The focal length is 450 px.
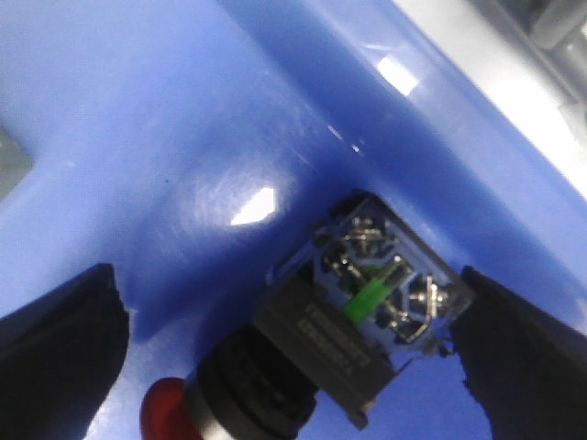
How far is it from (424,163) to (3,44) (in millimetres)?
121

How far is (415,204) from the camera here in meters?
0.124

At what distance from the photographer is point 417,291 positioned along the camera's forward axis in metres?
0.100

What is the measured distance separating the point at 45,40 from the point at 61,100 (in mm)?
17

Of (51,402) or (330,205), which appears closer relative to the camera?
(51,402)

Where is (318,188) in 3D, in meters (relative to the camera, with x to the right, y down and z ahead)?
(0.007, -0.003, 0.125)

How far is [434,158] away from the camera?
0.105 metres

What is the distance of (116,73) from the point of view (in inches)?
5.02

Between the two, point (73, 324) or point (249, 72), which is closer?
point (73, 324)

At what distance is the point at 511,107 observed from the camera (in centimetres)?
12.4

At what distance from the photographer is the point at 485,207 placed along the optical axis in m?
0.105

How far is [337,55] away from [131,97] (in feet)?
0.200

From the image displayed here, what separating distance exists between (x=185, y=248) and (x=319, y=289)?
4.9cm

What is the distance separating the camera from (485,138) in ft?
0.318

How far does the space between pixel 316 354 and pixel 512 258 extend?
55mm

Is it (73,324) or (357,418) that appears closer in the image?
(73,324)

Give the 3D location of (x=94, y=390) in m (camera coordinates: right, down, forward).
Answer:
(-0.039, 0.037, 0.088)

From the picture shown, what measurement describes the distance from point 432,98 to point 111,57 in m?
0.088

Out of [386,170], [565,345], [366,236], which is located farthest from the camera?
[386,170]

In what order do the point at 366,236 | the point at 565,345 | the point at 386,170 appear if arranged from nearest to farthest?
1. the point at 565,345
2. the point at 366,236
3. the point at 386,170

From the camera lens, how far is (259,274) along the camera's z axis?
5.04 inches

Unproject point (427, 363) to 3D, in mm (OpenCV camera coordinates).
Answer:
(39, 47, 131)

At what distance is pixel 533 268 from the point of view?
11.0cm
